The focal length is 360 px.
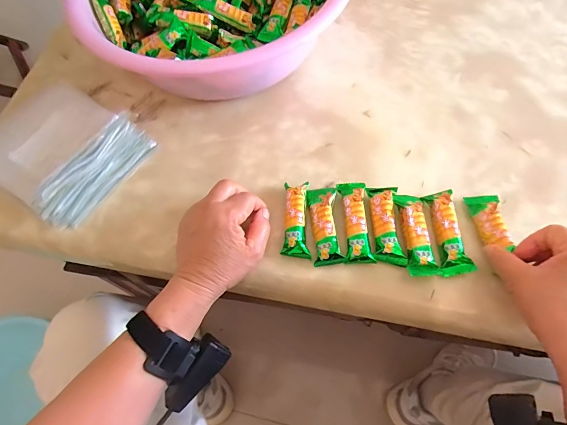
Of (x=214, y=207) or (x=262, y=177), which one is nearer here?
(x=214, y=207)

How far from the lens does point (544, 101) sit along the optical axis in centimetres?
45.0

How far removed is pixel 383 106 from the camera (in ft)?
1.527

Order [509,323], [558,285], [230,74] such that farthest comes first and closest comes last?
[230,74] → [509,323] → [558,285]

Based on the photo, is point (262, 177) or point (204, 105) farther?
point (204, 105)

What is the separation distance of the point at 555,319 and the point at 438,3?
1.569 feet

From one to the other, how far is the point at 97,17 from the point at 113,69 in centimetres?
6.8

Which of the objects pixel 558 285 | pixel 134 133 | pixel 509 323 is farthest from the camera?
pixel 134 133

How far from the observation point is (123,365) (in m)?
0.295

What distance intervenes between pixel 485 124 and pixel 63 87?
54.0 centimetres

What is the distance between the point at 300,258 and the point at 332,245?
3.6cm

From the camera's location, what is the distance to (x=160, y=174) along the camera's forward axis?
0.436m

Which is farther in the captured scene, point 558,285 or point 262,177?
point 262,177

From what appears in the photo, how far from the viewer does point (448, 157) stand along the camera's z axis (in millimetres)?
422

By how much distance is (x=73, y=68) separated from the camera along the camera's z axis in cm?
51.0

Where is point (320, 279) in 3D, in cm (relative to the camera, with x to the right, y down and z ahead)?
(3.8, 6.9, 37.3)

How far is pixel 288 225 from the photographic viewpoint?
1.256ft

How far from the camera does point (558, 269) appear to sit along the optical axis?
29.1 cm

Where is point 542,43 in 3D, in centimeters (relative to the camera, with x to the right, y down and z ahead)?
(35.1, -23.0, 49.5)

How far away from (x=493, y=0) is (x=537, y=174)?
1.006ft

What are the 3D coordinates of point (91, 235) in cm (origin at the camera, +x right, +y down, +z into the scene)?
(-21.5, 2.5, 40.9)

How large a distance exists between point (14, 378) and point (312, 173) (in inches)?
29.98

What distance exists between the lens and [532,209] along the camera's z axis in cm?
38.9
